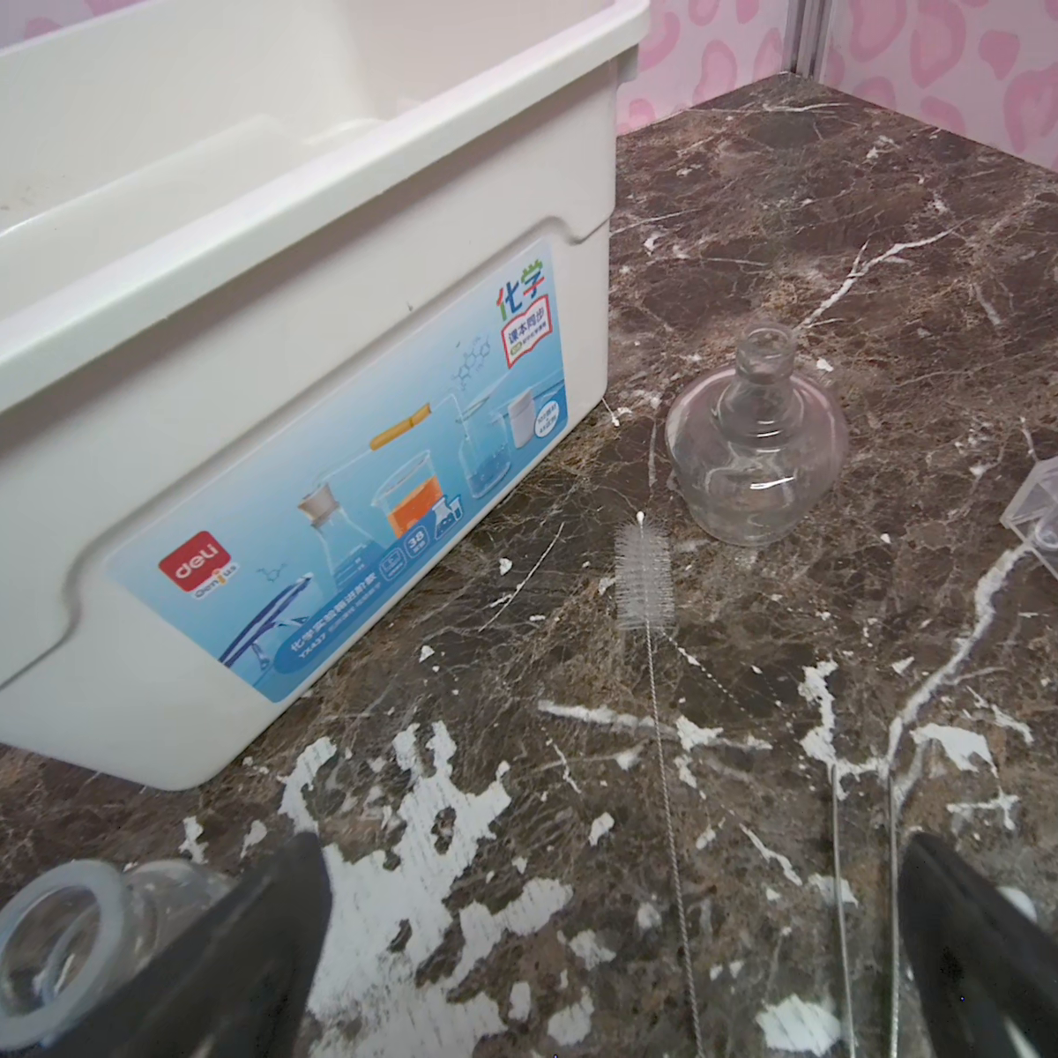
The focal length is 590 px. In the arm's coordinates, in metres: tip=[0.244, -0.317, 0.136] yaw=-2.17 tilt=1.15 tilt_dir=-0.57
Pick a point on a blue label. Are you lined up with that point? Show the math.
Blue label: at (268, 567)
Where the gripper would land, going straight down: (629, 961)
Error right in the image ≈ -0.115 m
Error up in the image ≈ 0.098 m
Image right, in the arm's axes = (cos(yaw), sin(yaw)) = (cos(-2.17), sin(-2.17)) = (-0.564, -0.826)
Image up, in the arm's axes = (-sin(yaw), cos(yaw)) = (0.826, -0.564)
Move = error right × image right + error up × image up = -0.115 × (-0.564, -0.826) + 0.098 × (0.826, -0.564) = (0.146, 0.040) m
Goal = tip + move = (0.244, -0.317) + (0.146, 0.040) = (0.390, -0.277) m
Length of the move = √(0.146² + 0.040²) = 0.151 m
Lined up (within 0.02 m)? 0.151 ≥ 0.02, so no
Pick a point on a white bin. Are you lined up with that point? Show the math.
White bin: at (197, 262)
Where the gripper would land, going straight down: (629, 961)
Error right in the image ≈ -0.086 m
Error up in the image ≈ 0.106 m
Image right, in the arm's axes = (cos(yaw), sin(yaw)) = (cos(-2.17), sin(-2.17)) = (-0.564, -0.826)
Image up, in the arm's axes = (-sin(yaw), cos(yaw)) = (0.826, -0.564)
Move = error right × image right + error up × image up = -0.086 × (-0.564, -0.826) + 0.106 × (0.826, -0.564) = (0.136, 0.011) m
Goal = tip + move = (0.244, -0.317) + (0.136, 0.011) = (0.380, -0.306) m
Length of the move = √(0.136² + 0.011²) = 0.136 m
Lined up (within 0.02 m)? 0.136 ≥ 0.02, so no
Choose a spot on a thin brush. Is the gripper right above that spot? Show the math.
Thin brush: at (644, 548)
Where the gripper would land, going straight down: (629, 961)
Error right in the image ≈ 0.012 m
Error up in the image ≈ 0.144 m
Image right, in the arm's axes = (cos(yaw), sin(yaw)) = (cos(-2.17), sin(-2.17)) = (-0.564, -0.826)
Image up, in the arm's axes = (-sin(yaw), cos(yaw)) = (0.826, -0.564)
Move = error right × image right + error up × image up = 0.012 × (-0.564, -0.826) + 0.144 × (0.826, -0.564) = (0.112, -0.091) m
Goal = tip + move = (0.244, -0.317) + (0.112, -0.091) = (0.356, -0.408) m
Length of the move = √(0.112² + (-0.091)²) = 0.144 m
Lined up (within 0.02 m)? 0.144 ≥ 0.02, so no
